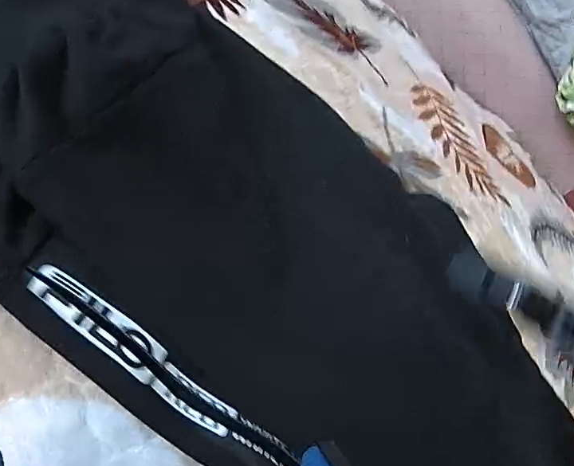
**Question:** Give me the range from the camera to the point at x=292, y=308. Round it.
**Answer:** The point at x=292, y=308 has a depth from the camera of 0.19 m.

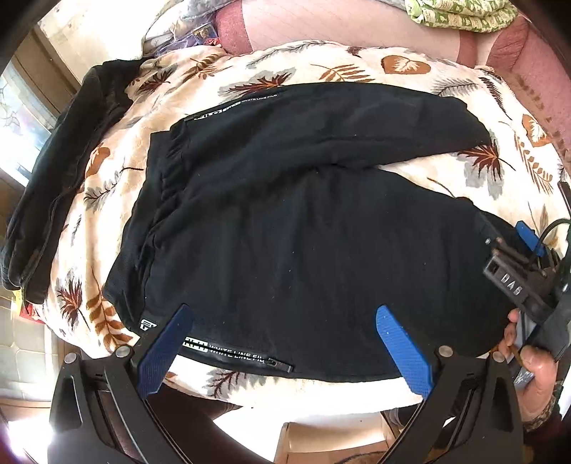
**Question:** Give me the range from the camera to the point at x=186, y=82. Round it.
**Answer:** The point at x=186, y=82 has a depth from the camera of 0.35 m.

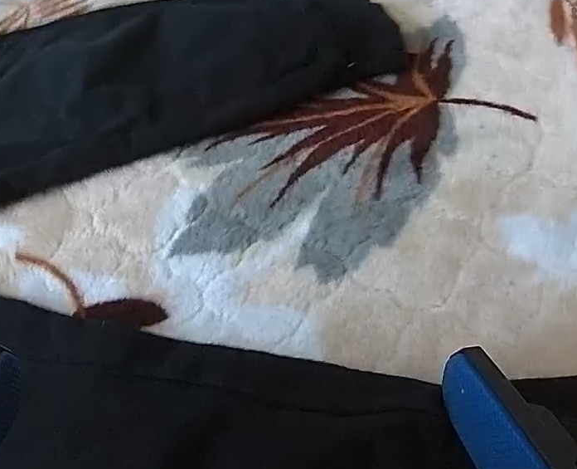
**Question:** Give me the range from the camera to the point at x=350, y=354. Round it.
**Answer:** The point at x=350, y=354 has a depth from the camera of 0.13 m.

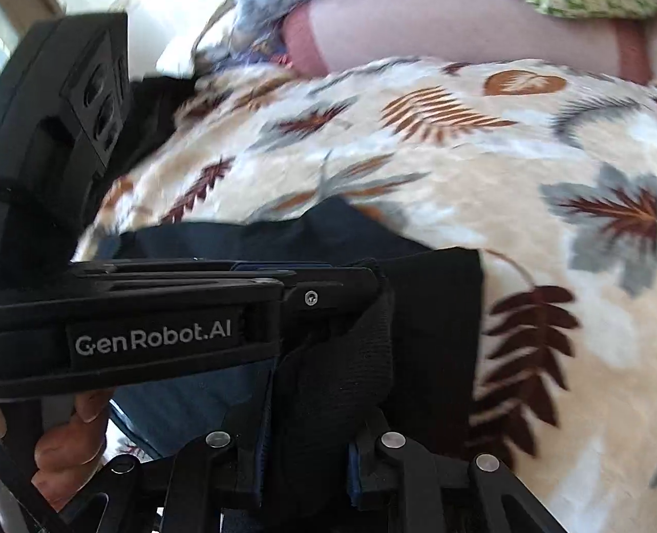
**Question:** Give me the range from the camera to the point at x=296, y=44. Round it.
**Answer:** The point at x=296, y=44 has a depth from the camera of 0.56 m.

